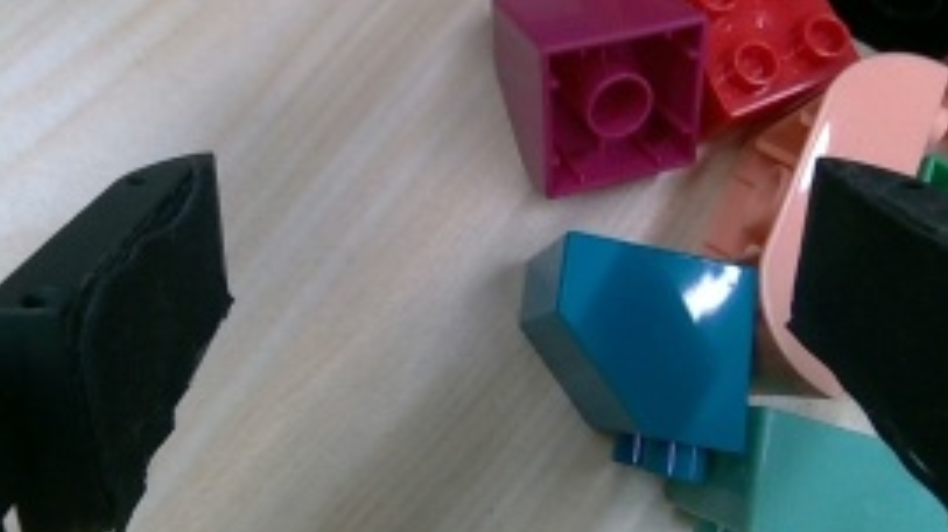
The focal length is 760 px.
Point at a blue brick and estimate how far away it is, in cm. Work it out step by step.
Position in the image: (638, 337)
Endpoints: (620, 433), (655, 251)
Span in the image = √((655 - 620)² + (433 - 251)²) = 185 px
Real span ≈ 2.9 cm
Depth = focal length · real span / span in the image = 760 · 2.9 / 185 = 11.9 cm
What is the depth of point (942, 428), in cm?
7.3
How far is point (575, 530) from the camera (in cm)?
13.9
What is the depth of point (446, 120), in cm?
15.8
